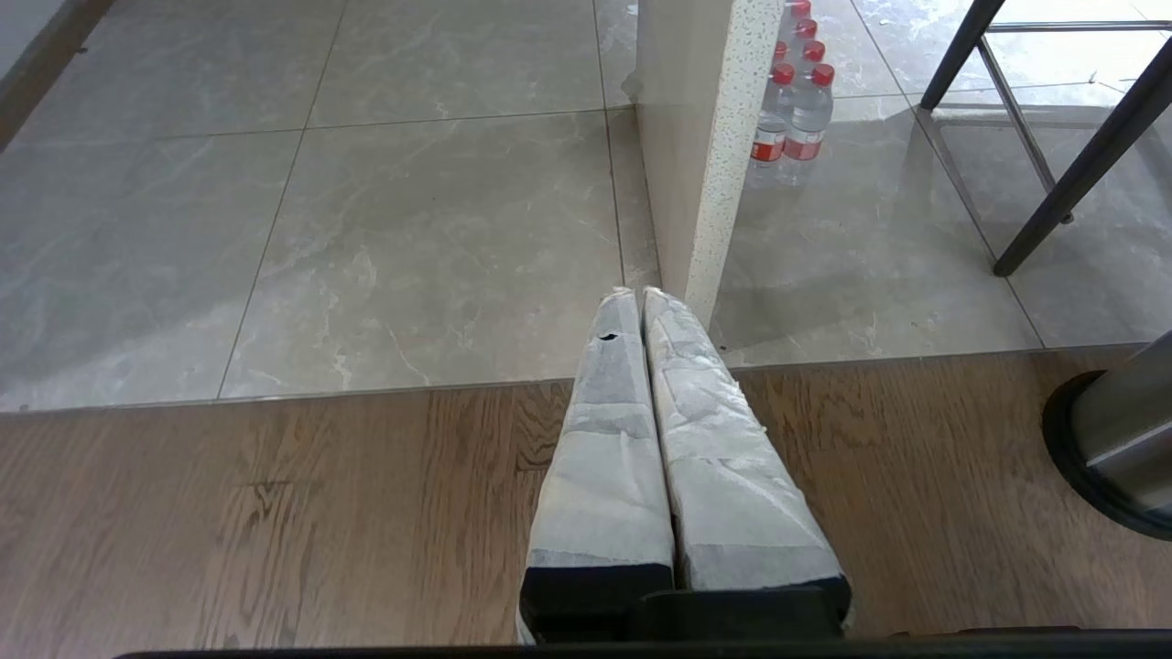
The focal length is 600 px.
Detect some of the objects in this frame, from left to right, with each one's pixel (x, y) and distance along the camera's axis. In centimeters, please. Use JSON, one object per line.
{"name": "white speckled panel", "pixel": [701, 65], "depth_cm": 56.6}
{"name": "clear plastic water bottle", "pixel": [772, 129], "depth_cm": 97.4}
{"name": "clear plastic water bottle", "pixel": [808, 119], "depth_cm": 97.1}
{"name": "clear plastic water bottle", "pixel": [812, 53], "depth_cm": 94.5}
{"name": "metal trash can", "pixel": [1109, 434], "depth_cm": 72.8}
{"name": "dark metal stool", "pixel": [1128, 126], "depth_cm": 71.0}

